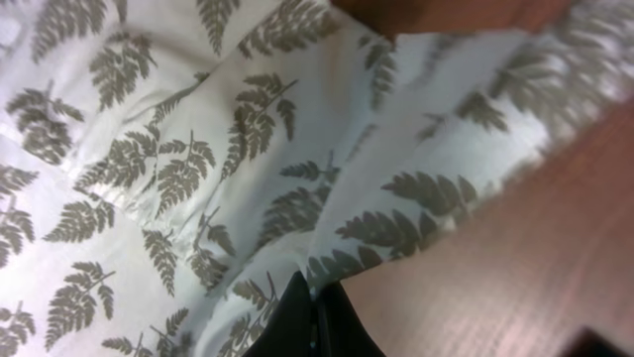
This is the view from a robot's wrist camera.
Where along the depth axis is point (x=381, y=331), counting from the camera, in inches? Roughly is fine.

Roughly 9 in from the viewpoint.

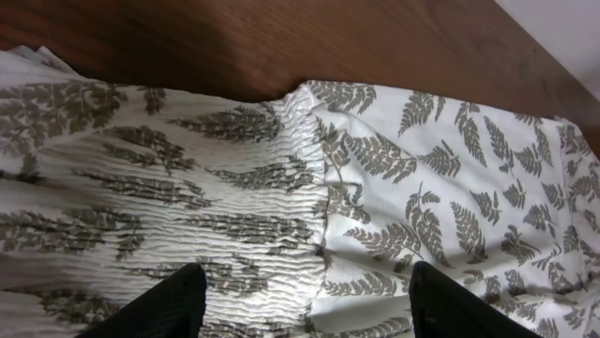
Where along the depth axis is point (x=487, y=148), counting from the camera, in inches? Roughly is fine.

Roughly 16 in from the viewpoint.

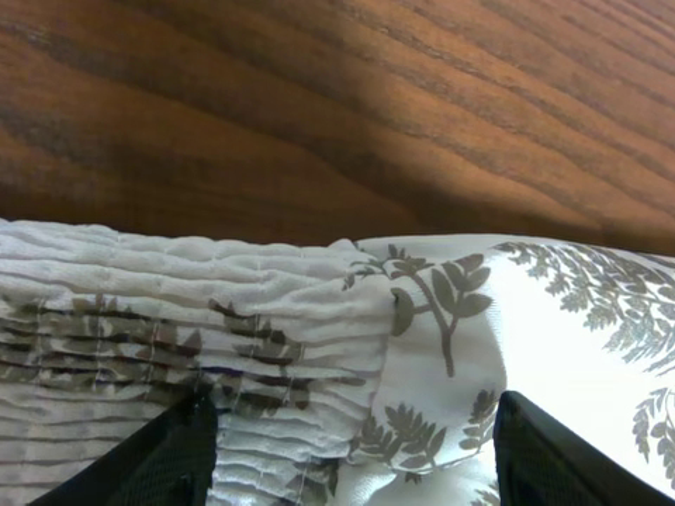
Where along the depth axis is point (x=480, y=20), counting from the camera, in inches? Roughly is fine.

Roughly 5 in from the viewpoint.

